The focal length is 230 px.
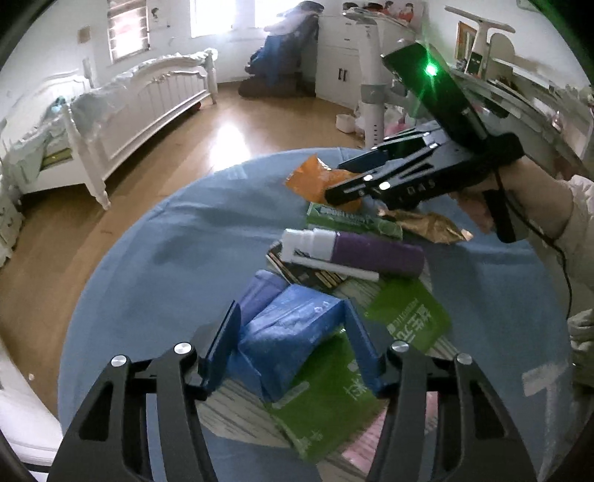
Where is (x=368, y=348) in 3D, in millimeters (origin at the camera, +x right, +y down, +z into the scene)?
(29, 38, 77)

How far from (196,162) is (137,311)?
1.395 meters

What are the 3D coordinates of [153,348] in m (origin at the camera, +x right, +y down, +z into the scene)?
(-0.093, 0.068, 0.123)

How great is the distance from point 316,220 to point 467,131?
13.8 cm

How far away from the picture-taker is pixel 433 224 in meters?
0.187

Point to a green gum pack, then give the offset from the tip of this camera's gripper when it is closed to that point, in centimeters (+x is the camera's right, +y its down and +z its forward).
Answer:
[349,219], offset (4.7, -5.8, 5.0)

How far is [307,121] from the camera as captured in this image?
69.07 inches

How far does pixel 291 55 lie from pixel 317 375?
9.280 ft

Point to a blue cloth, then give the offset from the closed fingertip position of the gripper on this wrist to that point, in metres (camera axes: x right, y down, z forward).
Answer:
(167, 241), offset (-0.106, -0.041, 0.045)

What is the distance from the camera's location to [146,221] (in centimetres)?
18.6

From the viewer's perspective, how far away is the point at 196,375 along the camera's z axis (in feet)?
0.205

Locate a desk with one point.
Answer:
(520, 93)

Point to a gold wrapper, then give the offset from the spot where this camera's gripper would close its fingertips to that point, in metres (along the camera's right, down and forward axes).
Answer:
[427, 226], offset (0.129, -0.055, 0.058)

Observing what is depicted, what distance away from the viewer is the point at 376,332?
0.085 m

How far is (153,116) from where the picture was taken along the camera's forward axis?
1288 mm

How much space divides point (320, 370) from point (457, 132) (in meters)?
0.176

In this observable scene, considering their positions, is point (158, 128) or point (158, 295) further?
point (158, 128)

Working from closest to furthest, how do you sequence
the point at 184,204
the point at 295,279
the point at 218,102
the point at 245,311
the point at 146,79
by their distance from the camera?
the point at 245,311, the point at 295,279, the point at 184,204, the point at 146,79, the point at 218,102

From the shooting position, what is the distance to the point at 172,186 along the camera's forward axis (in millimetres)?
1139

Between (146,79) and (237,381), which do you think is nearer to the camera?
(237,381)

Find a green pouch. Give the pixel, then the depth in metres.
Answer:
(334,389), 0.111 metres

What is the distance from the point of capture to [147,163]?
1.330 meters

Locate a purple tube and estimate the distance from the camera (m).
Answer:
[371,252], 0.153 m
